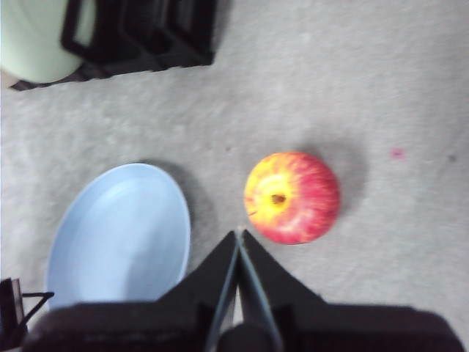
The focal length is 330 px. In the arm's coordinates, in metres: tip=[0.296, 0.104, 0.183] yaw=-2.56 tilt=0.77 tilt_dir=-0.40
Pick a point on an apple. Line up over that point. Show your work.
Apple: at (292, 196)
Spot straight below the gripper: (334, 249)
Gap right in the picture ≈ -0.012 m
Gap up in the picture ≈ 0.036 m
Picture right, in the arm's axes = (cos(yaw), sin(yaw)) = (cos(-2.56), sin(-2.56)) = (-0.836, -0.549)
Picture up, in the arm's axes = (-sin(yaw), cos(yaw)) = (0.549, -0.836)
Move = gap right * picture right + gap up * picture up = -0.012 * (-0.836, -0.549) + 0.036 * (0.549, -0.836) = (0.030, -0.024) m
New position = tip + move = (0.296, 0.104) + (0.030, -0.024) = (0.326, 0.080) m
Distance to move = sqrt(0.030^2 + (-0.024)^2) = 0.038 m
Lined up already (within 0.02 m)? 0.038 >= 0.02, so no
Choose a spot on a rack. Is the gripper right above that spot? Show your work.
Rack: at (147, 33)
Spot straight below the gripper: (334, 249)
Gap right in the picture ≈ -0.185 m
Gap up in the picture ≈ 0.240 m
Picture right, in the arm's axes = (cos(yaw), sin(yaw)) = (cos(-2.56), sin(-2.56)) = (-0.836, -0.549)
Picture up, in the arm's axes = (-sin(yaw), cos(yaw)) = (0.549, -0.836)
Move = gap right * picture right + gap up * picture up = -0.185 * (-0.836, -0.549) + 0.240 * (0.549, -0.836) = (0.286, -0.099) m
New position = tip + move = (0.296, 0.104) + (0.286, -0.099) = (0.582, 0.005) m
Distance to move = sqrt(0.286^2 + (-0.099)^2) = 0.303 m
Lined up (within 0.02 m)? 0.303 >= 0.02, so no
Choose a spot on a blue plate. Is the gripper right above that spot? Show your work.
Blue plate: at (121, 231)
Spot straight below the gripper: (334, 249)
Gap right in the picture ≈ -0.257 m
Gap up in the picture ≈ 0.023 m
Picture right, in the arm's axes = (cos(yaw), sin(yaw)) = (cos(-2.56), sin(-2.56)) = (-0.836, -0.549)
Picture up, in the arm's axes = (-sin(yaw), cos(yaw)) = (0.549, -0.836)
Move = gap right * picture right + gap up * picture up = -0.257 * (-0.836, -0.549) + 0.023 * (0.549, -0.836) = (0.227, 0.122) m
New position = tip + move = (0.296, 0.104) + (0.227, 0.122) = (0.523, 0.226) m
Distance to move = sqrt(0.227^2 + 0.122^2) = 0.258 m
Lined up (within 0.02 m)? 0.258 >= 0.02, so no
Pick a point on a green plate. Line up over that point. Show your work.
Green plate: at (37, 37)
Spot straight below the gripper: (334, 249)
Gap right in the picture ≈ -0.282 m
Gap up in the picture ≈ 0.223 m
Picture right, in the arm's axes = (cos(yaw), sin(yaw)) = (cos(-2.56), sin(-2.56)) = (-0.836, -0.549)
Picture up, in the arm's axes = (-sin(yaw), cos(yaw)) = (0.549, -0.836)
Move = gap right * picture right + gap up * picture up = -0.282 * (-0.836, -0.549) + 0.223 * (0.549, -0.836) = (0.358, -0.032) m
New position = tip + move = (0.296, 0.104) + (0.358, -0.032) = (0.654, 0.072) m
Distance to move = sqrt(0.358^2 + (-0.032)^2) = 0.359 m
Lined up already (within 0.02 m)? 0.359 >= 0.02, so no
